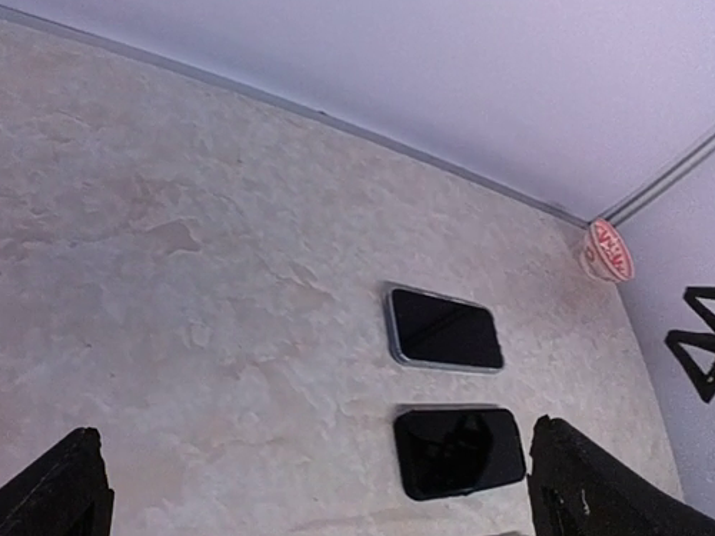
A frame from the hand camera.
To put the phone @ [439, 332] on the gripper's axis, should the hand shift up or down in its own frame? Down
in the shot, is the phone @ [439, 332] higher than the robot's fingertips Yes
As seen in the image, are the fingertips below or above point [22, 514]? Above
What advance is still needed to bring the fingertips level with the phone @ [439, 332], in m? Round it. About 0.29 meters
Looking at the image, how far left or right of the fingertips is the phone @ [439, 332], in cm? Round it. Right: 12 centimeters
